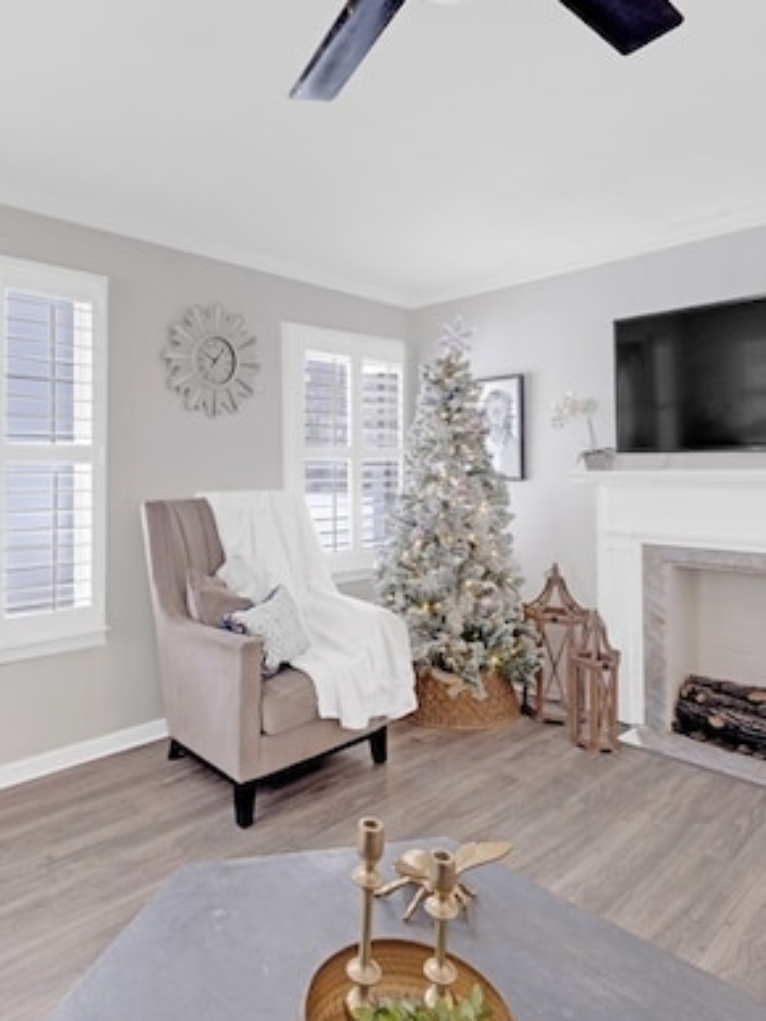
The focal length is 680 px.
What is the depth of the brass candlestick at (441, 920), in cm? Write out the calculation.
Opposite edges: (440, 850), (439, 1000)
Actual size ≈ 22.8 cm
Size in pixels = √((440 − 439)² + (1000 − 850)²) = 150 px
Depth = focal length × actual size / size in pixels = 680 × 22.8 / 150 = 103.4 cm
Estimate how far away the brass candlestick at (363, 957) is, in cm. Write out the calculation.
Opposite edges: (363, 816), (357, 1012)
Actual size ≈ 30.5 cm
Size in pixels = √((363 − 357)² + (1012 − 816)²) = 196 px
Depth = focal length × actual size / size in pixels = 680 × 30.5 / 196 = 105.8 cm
